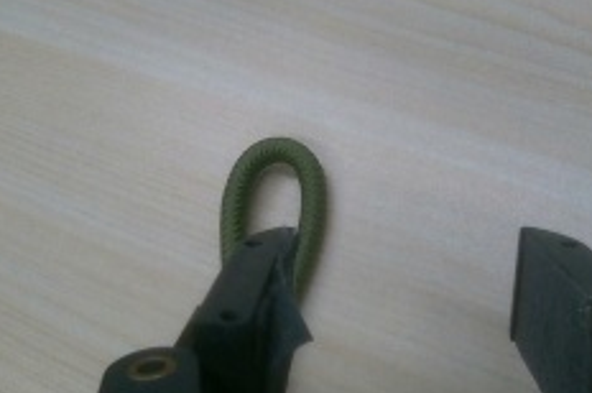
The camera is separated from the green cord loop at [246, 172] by 16 centimetres.
